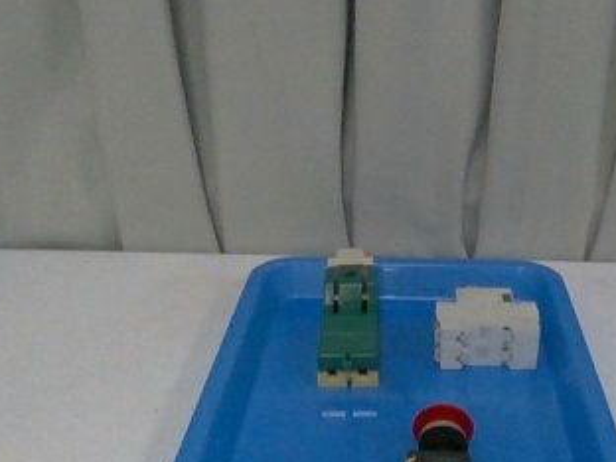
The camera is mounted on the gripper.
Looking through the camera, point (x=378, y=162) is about sixty-nine centimetres away.
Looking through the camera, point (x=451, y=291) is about sixty-seven centimetres away.
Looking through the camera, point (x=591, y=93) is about sixty-three centimetres away.
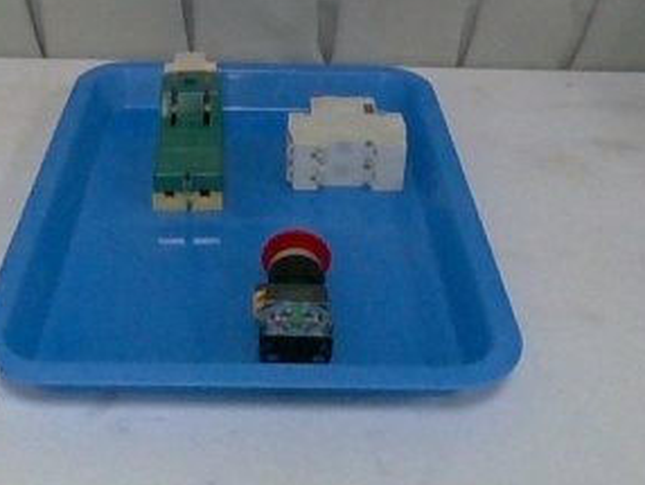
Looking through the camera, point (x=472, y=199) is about fifty-four centimetres away.
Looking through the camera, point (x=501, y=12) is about seventy-one centimetres away.
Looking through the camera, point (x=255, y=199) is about fifty-eight centimetres away.
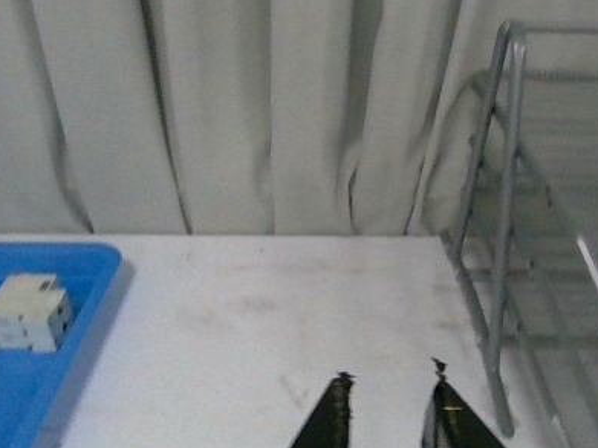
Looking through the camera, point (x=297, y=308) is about fifty-seven centimetres away.
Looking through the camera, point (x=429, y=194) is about sixty-three centimetres away.
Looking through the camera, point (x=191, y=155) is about sixty centimetres away.
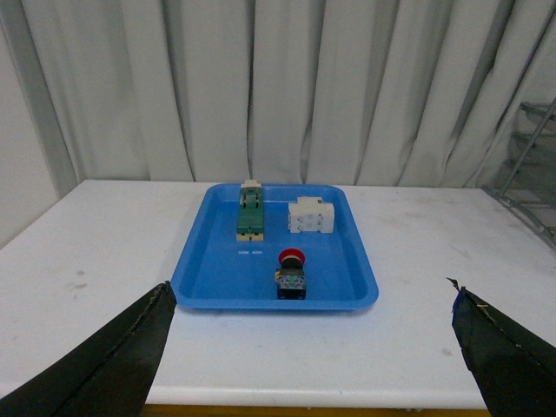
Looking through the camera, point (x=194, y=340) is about forty centimetres away.
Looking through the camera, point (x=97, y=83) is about sixty-two centimetres away.
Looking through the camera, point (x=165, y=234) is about fifty-eight centimetres away.
